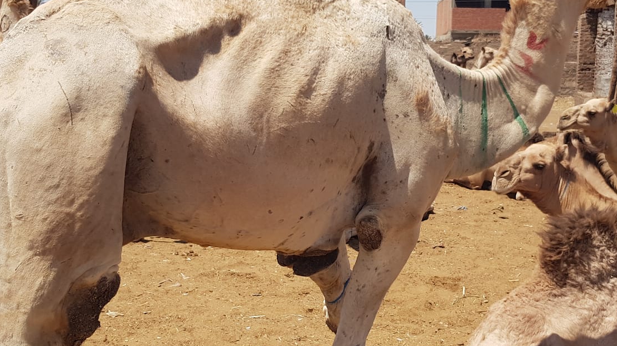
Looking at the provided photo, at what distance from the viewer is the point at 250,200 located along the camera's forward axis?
2548 mm

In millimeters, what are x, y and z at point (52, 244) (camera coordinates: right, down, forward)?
(-748, 209, 2203)

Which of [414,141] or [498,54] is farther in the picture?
[498,54]

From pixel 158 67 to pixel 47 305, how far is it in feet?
2.61

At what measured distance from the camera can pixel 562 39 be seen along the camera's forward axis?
3290 millimetres

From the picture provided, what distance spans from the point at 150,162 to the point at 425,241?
6.12 metres

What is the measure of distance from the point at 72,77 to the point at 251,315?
12.7ft

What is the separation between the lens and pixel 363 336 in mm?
3062

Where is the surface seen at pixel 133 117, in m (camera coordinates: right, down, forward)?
(-0.53, -0.17, 2.27)

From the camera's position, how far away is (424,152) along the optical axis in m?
2.87

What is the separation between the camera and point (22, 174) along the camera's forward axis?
2.18 metres

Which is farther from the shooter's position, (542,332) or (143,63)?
(542,332)

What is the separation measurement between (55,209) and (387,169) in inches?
48.0

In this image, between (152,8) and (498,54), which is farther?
(498,54)

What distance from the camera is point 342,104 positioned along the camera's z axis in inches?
103

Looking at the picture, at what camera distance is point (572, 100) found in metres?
22.9

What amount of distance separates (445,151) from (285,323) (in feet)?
10.0

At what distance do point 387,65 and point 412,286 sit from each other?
4110 mm

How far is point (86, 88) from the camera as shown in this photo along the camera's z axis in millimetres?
2199

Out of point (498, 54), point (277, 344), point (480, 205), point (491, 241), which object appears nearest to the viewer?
point (498, 54)

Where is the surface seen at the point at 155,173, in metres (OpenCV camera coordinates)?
(-0.49, 0.00, 2.39)

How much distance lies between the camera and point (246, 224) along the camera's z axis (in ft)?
8.63

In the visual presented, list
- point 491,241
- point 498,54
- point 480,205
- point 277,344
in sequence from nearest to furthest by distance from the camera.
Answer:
point 498,54 < point 277,344 < point 491,241 < point 480,205
